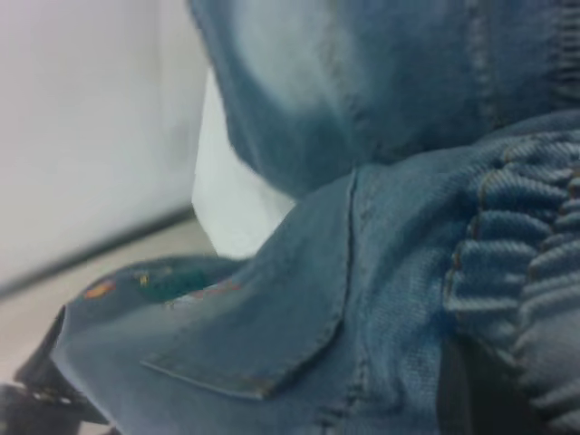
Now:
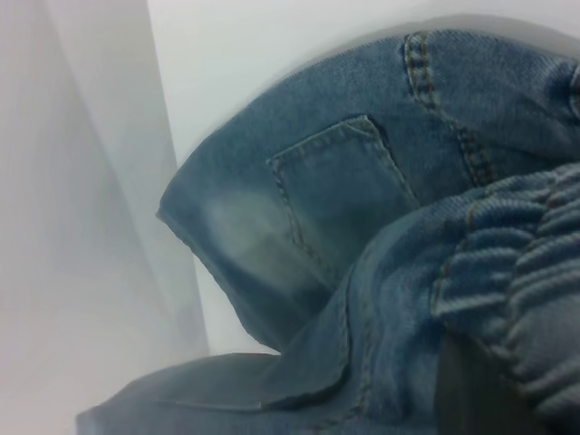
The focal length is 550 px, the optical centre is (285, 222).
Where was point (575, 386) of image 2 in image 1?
on the gripper
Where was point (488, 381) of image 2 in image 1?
on the gripper
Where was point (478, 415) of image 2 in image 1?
on the gripper
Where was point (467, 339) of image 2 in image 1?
on the gripper
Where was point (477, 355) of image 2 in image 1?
on the gripper
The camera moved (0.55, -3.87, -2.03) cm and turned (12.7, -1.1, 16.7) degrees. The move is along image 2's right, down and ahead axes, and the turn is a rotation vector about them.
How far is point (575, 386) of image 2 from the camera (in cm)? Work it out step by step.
Match in image 1: it moves with the camera, so can't triangulate
Estimated depth ≈ 10.3 cm
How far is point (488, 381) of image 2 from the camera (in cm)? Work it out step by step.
Match in image 1: it moves with the camera, so can't triangulate
Estimated depth ≈ 10.0 cm
